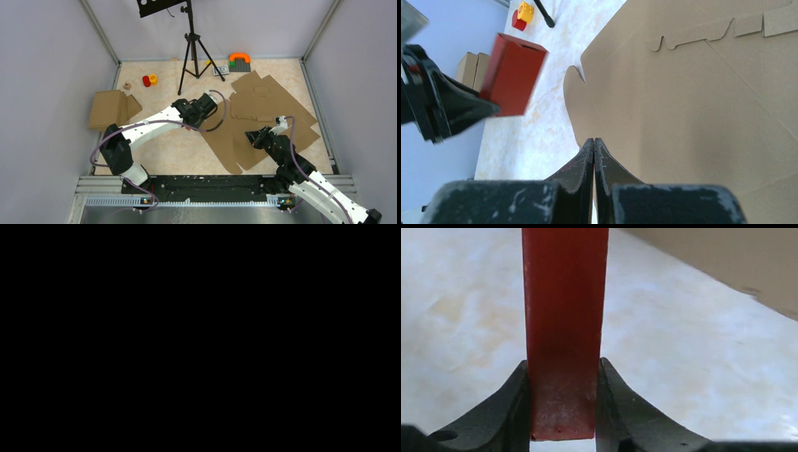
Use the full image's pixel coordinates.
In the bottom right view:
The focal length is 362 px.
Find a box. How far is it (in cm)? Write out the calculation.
Pixel: (566, 245)
Endpoints: (524, 279), (604, 279)
Size in pixels = 604 − 524 = 80 px
True size ≈ 2.4 cm
Depth = focal length × true size ÷ size in pixels = 362 × 2.4 ÷ 80 = 10.9 cm
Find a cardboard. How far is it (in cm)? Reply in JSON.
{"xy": [790, 228], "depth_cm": 21.0}
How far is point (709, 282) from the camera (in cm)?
23.7
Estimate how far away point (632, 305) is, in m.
0.260
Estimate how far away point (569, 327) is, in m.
0.114
